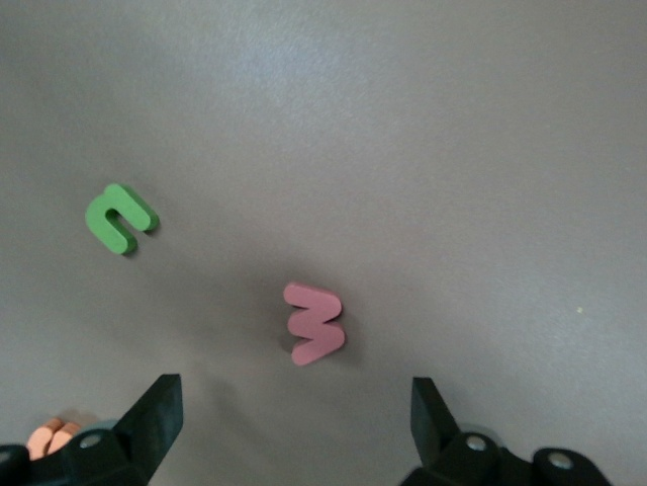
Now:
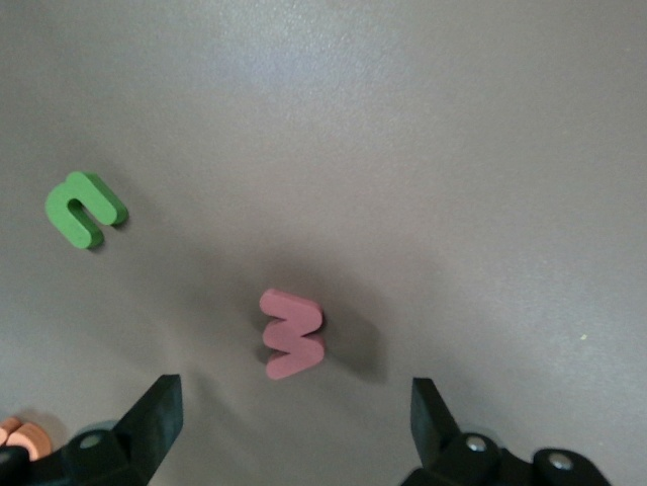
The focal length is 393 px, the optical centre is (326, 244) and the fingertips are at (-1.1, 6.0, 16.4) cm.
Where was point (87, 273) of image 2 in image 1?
[123, 277]
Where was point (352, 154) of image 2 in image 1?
[359, 156]
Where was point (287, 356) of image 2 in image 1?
[310, 342]
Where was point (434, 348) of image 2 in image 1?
[435, 341]
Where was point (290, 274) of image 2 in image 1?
[309, 268]
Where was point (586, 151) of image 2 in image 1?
[568, 141]
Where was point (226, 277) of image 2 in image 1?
[249, 274]
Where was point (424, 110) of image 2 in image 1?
[421, 113]
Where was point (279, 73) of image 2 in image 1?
[291, 88]
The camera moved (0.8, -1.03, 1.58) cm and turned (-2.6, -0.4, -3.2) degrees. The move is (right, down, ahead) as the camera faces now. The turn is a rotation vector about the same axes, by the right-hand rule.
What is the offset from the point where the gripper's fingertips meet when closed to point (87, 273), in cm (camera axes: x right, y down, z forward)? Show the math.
In image 1: (123, 277)
Lens distortion: small
Without the rotation = (123, 277) rotated by (2.6, 0.4, 3.2) degrees = (126, 248)
Parallax in x = 126 - 87 = 39 px
Pixels from centre = 126 - 326 = -200 px
Depth = (focal length · move right - pixels from centre · move ahead) / parallax = (393 · 0.8 - (-200) · 1.58) / 39 = (314.4 - (-316)) / 39 = 630.4 / 39 = 16.2 cm
Right of the camera = (x - centre x) · depth / focal length = (87 - 326) · 16.2 / 393 = -9.9 cm
Down from the camera = (y - centre y) · depth / focal length = (273 - 244) · 16.2 / 393 = 1.2 cm
Offset = (right, down, depth) - fingertips = (-9.9, 1.2, 16.2) - (-1.1, 6.0, 16.4) = (-8.8, -4.8, -0.2) cm
Would the fingertips close on that exact spot? no
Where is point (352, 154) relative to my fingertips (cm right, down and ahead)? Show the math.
In image 1: (359, 156)
Lens distortion: small
Without the rotation = (359, 156) rotated by (2.6, 0.4, 3.2) degrees = (368, 139)
Parallax in x = 368 - 352 = 16 px
Pixels from centre = 368 - 326 = 42 px
Depth = (focal length · move right - pixels from centre · move ahead) / parallax = (393 · 0.8 - 42 · 1.58) / 16 = (314.4 - 66.36) / 16 = 248.04 / 16 = 15.5 cm
Right of the camera = (x - centre x) · depth / focal length = (352 - 326) · 15.5 / 393 = 1.0 cm
Down from the camera = (y - centre y) · depth / focal length = (154 - 244) · 15.5 / 393 = -3.5 cm
Offset = (right, down, depth) - fingertips = (1.0, -3.5, 15.5) - (-1.1, 6.0, 16.4) = (2.1, -9.5, -0.9) cm
Would the fingertips close on that exact spot? no
